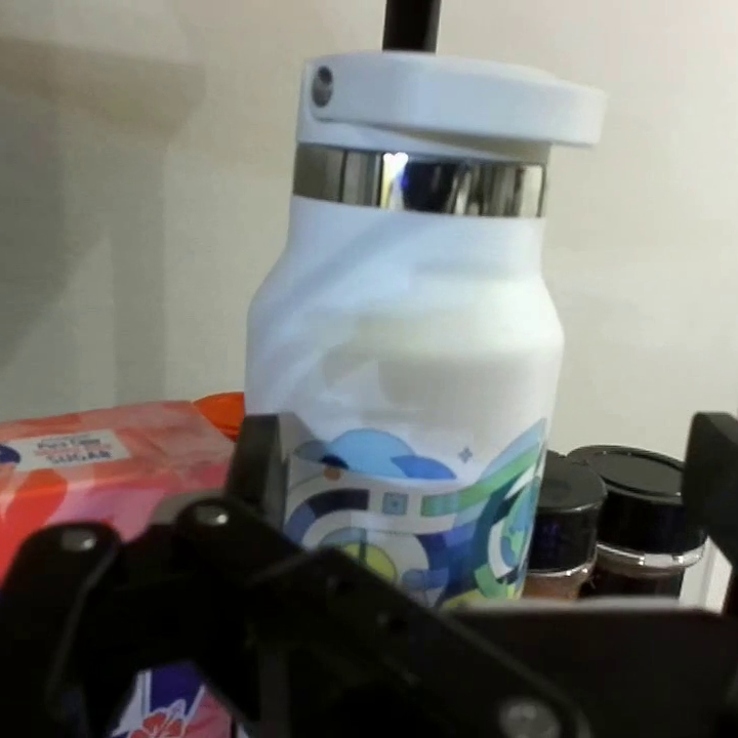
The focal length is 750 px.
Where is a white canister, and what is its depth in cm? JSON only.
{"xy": [404, 326], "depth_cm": 15.1}
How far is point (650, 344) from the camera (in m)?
1.10
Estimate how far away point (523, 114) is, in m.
0.14
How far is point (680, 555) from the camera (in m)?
0.26
